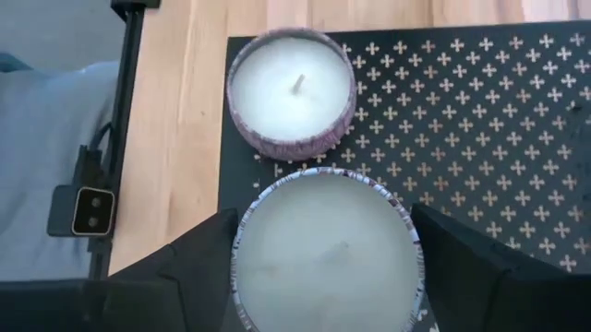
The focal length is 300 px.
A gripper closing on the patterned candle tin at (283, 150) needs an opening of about 61 mm.
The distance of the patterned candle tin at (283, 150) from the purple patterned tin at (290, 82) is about 33 mm.
